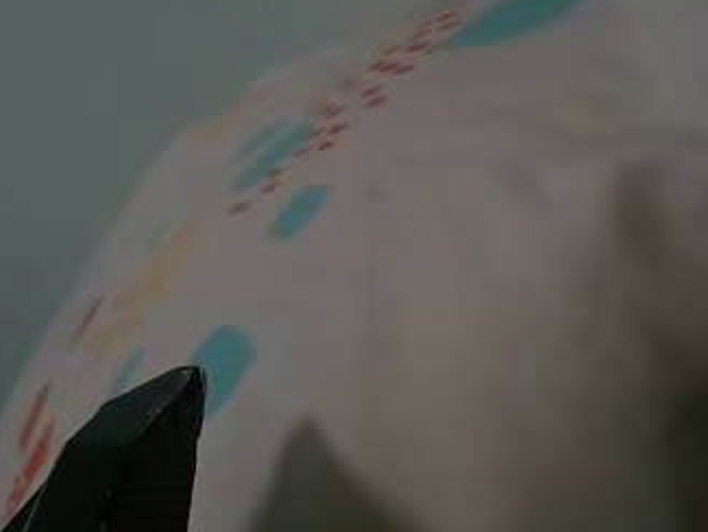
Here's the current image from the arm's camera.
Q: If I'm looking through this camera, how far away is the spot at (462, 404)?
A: Approx. 118 mm.
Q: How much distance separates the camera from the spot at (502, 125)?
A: Approx. 158 mm.
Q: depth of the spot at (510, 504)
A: Approx. 110 mm.
